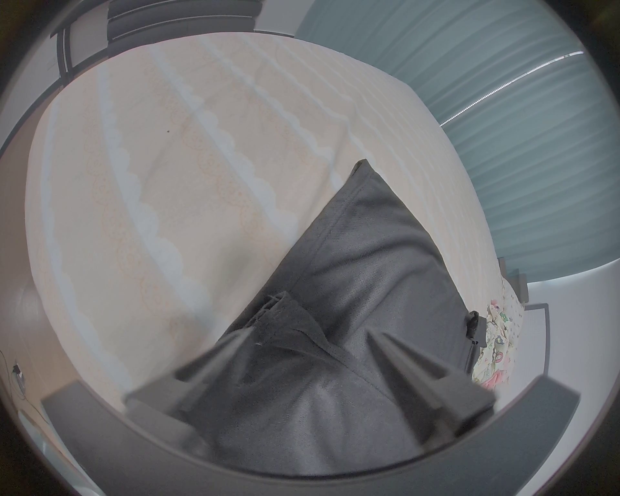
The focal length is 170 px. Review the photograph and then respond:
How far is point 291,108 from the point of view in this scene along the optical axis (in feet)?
0.503

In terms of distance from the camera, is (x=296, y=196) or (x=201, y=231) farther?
(x=296, y=196)

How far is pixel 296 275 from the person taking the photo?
0.382ft

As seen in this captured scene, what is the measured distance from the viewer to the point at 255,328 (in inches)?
3.65

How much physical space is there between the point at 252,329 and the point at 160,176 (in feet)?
0.385

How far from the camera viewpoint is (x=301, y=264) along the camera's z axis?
12.0 centimetres

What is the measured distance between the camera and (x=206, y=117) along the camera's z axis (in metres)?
0.108

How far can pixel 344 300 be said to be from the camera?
0.422ft

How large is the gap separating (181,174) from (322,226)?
0.369 feet

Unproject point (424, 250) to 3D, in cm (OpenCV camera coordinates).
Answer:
(15.3, 0.3, 19.8)

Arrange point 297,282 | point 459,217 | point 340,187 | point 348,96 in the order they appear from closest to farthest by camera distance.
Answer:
1. point 297,282
2. point 340,187
3. point 348,96
4. point 459,217

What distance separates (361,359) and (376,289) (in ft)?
0.207

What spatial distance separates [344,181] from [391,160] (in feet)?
0.409

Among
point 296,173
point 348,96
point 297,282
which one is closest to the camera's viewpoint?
point 297,282

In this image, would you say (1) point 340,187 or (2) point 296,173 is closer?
(2) point 296,173

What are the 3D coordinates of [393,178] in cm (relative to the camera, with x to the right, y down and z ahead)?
(11.7, -9.7, 21.1)

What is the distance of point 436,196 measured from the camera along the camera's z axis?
0.937ft

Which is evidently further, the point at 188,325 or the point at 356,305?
the point at 356,305

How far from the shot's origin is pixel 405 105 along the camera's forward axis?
1.319 ft

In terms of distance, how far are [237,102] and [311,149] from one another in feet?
0.290

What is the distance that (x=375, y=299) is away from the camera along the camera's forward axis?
14.4 cm

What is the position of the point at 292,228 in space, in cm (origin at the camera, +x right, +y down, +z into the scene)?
(-1.2, -1.5, 12.5)

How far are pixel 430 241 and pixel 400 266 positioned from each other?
8.9 centimetres
